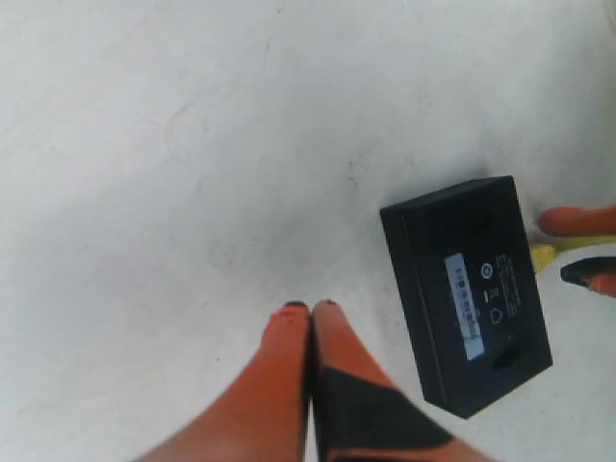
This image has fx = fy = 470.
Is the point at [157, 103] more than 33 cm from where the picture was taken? no
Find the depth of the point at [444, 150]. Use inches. 8.0 in
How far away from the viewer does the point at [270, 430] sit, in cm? 6.6 cm
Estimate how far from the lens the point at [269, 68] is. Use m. 0.165 m
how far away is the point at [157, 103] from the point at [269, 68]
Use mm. 41 mm
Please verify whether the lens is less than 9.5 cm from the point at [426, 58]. no
